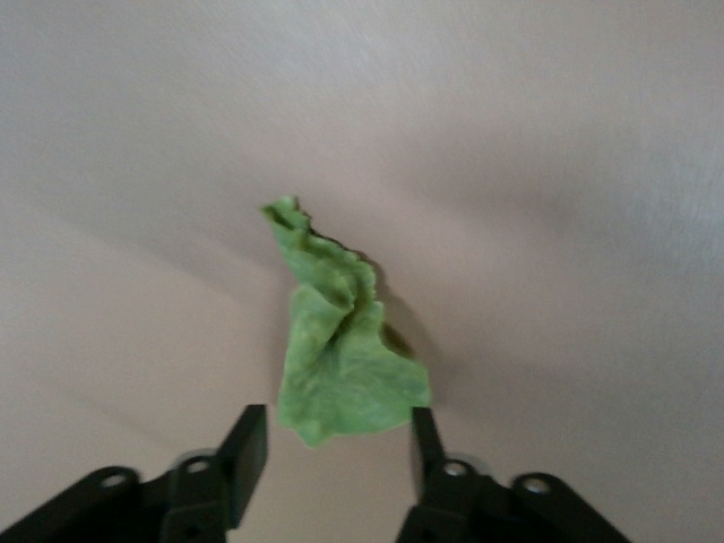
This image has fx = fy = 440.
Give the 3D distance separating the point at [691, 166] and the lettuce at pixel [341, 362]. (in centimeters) 18.2
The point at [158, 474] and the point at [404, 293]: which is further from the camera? point at [158, 474]
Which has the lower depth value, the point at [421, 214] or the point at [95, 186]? point at [421, 214]
